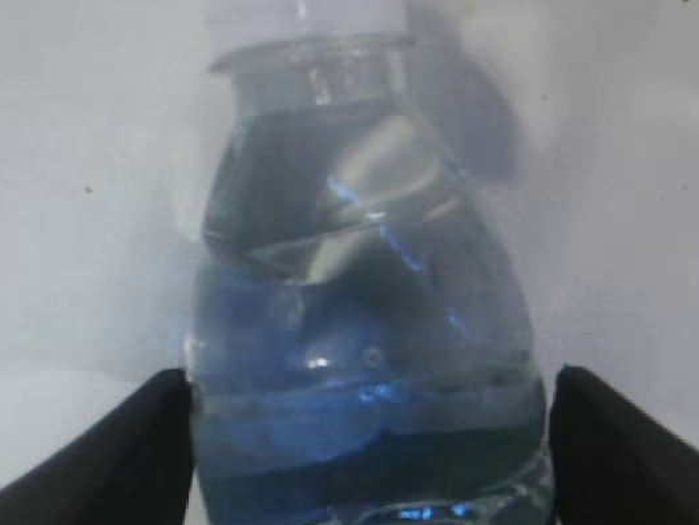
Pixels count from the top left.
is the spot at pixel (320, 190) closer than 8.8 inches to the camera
yep
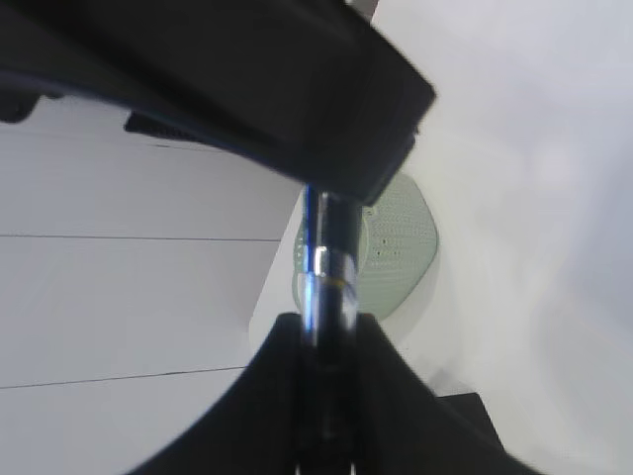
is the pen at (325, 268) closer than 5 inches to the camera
yep
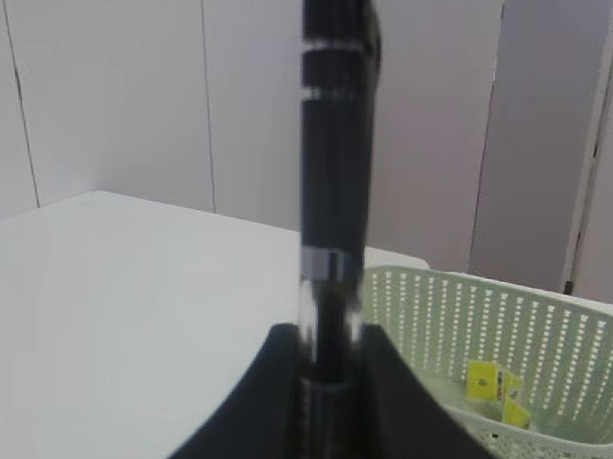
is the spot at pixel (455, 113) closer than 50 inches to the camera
nope
